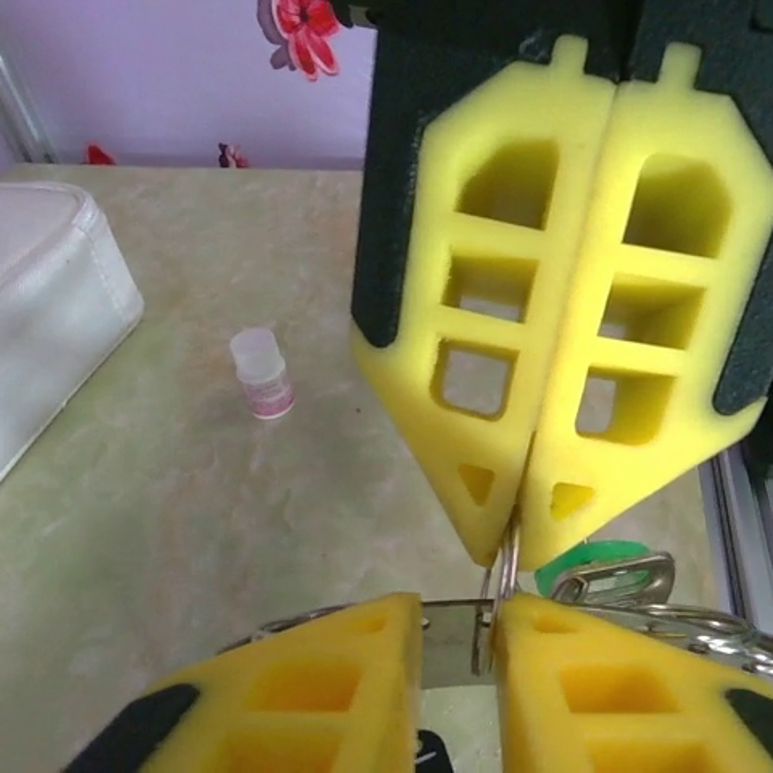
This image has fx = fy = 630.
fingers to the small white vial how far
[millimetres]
292

